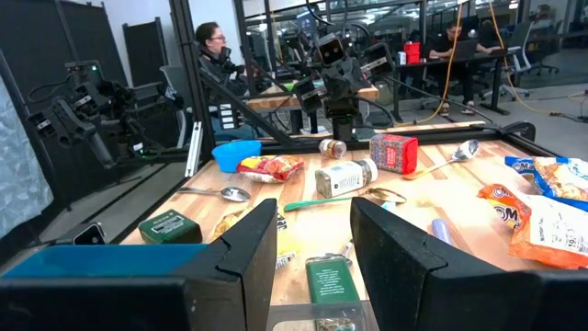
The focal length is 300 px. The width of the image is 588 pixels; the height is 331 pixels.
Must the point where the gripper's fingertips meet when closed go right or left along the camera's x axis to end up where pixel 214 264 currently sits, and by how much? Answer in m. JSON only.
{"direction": "left", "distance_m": 0.027}

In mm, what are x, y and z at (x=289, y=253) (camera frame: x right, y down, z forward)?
(-4, 118, 393)

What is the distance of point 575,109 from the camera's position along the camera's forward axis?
356.8 centimetres

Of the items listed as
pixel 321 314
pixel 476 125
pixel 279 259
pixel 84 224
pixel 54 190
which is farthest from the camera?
pixel 54 190

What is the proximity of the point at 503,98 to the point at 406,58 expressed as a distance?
2.037 meters

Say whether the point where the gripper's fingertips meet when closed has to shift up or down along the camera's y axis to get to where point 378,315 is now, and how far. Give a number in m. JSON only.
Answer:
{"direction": "down", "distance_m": 0.024}

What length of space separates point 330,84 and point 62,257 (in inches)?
18.64

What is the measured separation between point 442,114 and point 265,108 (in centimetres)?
319.2

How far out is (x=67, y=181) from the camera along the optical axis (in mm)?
2433

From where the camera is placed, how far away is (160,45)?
3254 mm

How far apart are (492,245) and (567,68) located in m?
5.655

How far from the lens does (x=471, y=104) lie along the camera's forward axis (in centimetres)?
438.3

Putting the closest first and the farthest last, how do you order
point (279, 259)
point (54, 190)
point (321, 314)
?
point (321, 314), point (279, 259), point (54, 190)

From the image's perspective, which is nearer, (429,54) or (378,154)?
(378,154)

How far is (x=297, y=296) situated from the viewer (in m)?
0.327

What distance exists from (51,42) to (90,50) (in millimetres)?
428

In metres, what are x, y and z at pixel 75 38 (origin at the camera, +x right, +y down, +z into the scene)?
(-1.912, -1.104, 2.603)

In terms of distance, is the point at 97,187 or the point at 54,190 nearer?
the point at 54,190

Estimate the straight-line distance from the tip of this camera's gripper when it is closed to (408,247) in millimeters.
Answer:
44

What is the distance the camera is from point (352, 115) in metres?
0.726

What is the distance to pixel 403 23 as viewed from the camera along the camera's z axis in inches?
154.62

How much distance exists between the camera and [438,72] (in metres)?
3.968

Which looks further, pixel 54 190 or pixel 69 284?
pixel 54 190

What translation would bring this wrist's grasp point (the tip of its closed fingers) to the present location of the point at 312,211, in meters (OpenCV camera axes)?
(0.022, 0.060, 0.379)

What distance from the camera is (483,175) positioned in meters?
0.539

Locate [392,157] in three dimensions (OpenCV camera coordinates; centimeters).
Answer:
(19.6, -1.2, 58.6)

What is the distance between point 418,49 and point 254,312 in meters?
4.054
